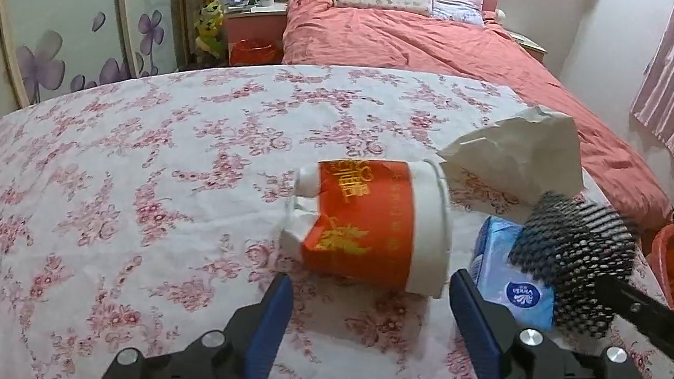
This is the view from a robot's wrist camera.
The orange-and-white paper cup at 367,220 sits 146 mm from the camera.
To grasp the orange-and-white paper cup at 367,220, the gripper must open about 81 mm.
